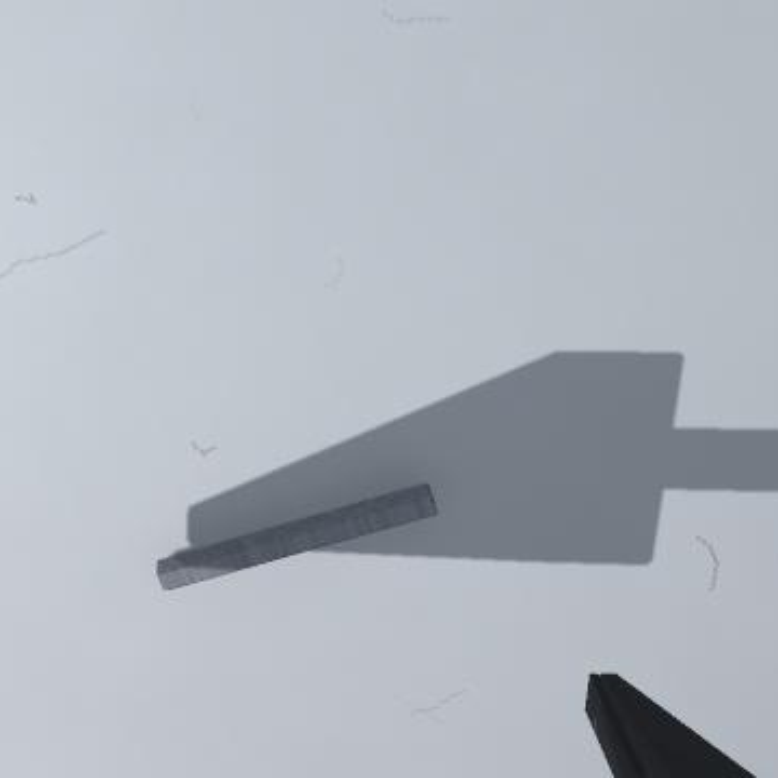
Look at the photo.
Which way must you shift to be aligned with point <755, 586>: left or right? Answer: Right.
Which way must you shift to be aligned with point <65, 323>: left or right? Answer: Left.
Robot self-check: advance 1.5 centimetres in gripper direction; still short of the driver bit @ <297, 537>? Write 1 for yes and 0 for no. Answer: 1
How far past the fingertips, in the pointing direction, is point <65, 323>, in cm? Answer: Around 3.8 centimetres.
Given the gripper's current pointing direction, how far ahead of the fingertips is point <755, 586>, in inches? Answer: Around 1.4 inches.
